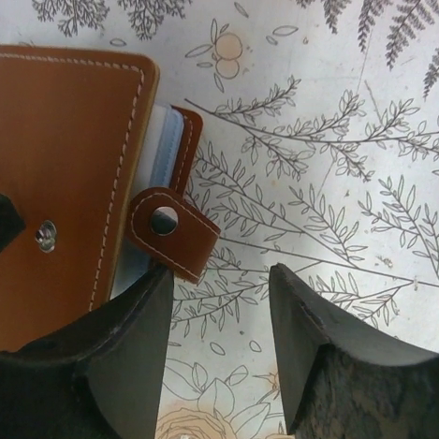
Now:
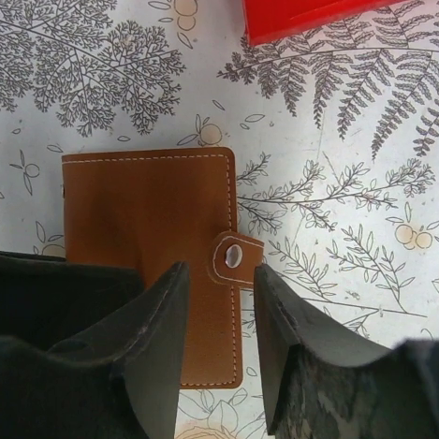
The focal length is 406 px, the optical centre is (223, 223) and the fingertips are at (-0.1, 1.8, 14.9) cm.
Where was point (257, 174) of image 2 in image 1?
[283, 103]
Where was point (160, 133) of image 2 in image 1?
[165, 39]
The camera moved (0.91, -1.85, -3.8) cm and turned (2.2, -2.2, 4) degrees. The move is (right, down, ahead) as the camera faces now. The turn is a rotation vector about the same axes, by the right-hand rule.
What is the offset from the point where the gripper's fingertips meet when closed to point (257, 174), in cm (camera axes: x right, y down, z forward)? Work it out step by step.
Same point in image 1: (283, 103)
Lens distortion: small
Without the rotation = (283, 103) rotated by (-2.2, 2.2, -4) degrees = (290, 115)
Disparity in y = 115 - 174 = -59 px
Pixels from centre = 115 - 223 = -108 px
Depth = (focal length * move down - pixels from centre * move ahead) / disparity = (406 * (-1.85) - (-108) * (-3.8)) / (-59) = (-751.1 - 410.4) / (-59) = -1161.5 / (-59) = 19.7 cm
Right of the camera = (x - centre x) * depth / focal length = (257 - 223) * 19.7 / 406 = 1.6 cm
Down from the camera = (y - centre y) * depth / focal length = (174 - 223) * 19.7 / 406 = -2.4 cm
Offset = (right, down, depth) - fingertips = (1.6, -2.4, 19.7) - (-0.1, 1.8, 14.9) = (1.7, -4.2, 4.8) cm
If I closed now, would that point be between the fingertips? no
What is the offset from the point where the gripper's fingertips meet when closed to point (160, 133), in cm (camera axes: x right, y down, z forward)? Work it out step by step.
Same point in image 1: (165, 39)
Lens distortion: small
Without the rotation = (165, 39) rotated by (-2.2, 2.2, -4) degrees = (170, 62)
Disparity in y = 62 - 133 = -71 px
Pixels from centre = 62 - 223 = -161 px
Depth = (focal length * move down - pixels from centre * move ahead) / disparity = (406 * (-1.85) - (-161) * (-3.8)) / (-71) = (-751.1 - 611.8) / (-71) = -1362.9 / (-71) = 19.2 cm
Right of the camera = (x - centre x) * depth / focal length = (160 - 223) * 19.2 / 406 = -3.0 cm
Down from the camera = (y - centre y) * depth / focal length = (133 - 223) * 19.2 / 406 = -4.3 cm
Offset = (right, down, depth) - fingertips = (-3.0, -4.3, 19.2) - (-0.1, 1.8, 14.9) = (-2.9, -6.1, 4.3) cm
If I closed now, would that point be between the fingertips? no
